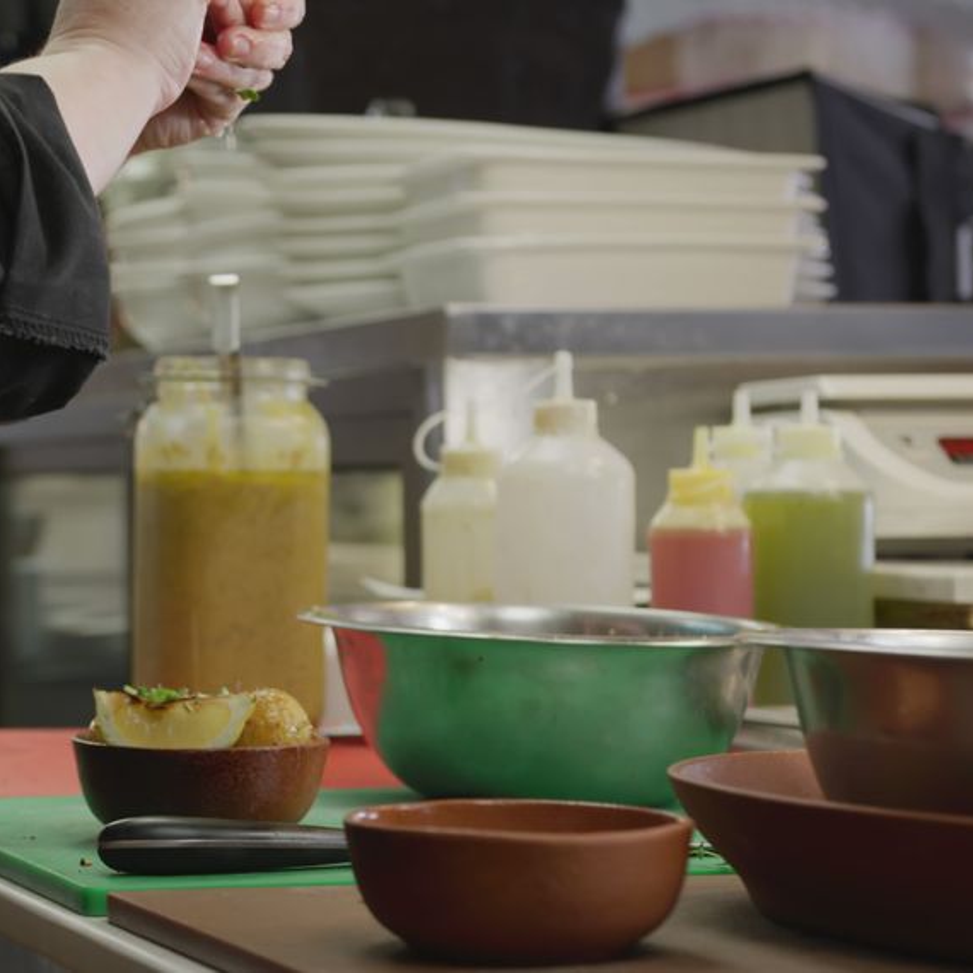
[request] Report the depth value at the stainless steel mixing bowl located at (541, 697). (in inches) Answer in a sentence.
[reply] The range from the camera to the stainless steel mixing bowl located at (541, 697) is 58.5 inches.
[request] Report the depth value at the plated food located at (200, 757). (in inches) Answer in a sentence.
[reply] The range from the camera to the plated food located at (200, 757) is 56.2 inches.
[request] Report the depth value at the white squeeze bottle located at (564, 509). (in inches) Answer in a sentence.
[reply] The range from the camera to the white squeeze bottle located at (564, 509) is 69.4 inches.
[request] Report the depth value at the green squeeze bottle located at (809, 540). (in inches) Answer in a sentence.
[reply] The range from the camera to the green squeeze bottle located at (809, 540) is 70.5 inches.
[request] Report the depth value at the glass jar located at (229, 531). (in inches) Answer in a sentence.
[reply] The range from the camera to the glass jar located at (229, 531) is 69.9 inches.
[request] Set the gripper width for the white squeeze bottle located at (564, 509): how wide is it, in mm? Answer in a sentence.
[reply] For the white squeeze bottle located at (564, 509), the width is 78 millimeters.
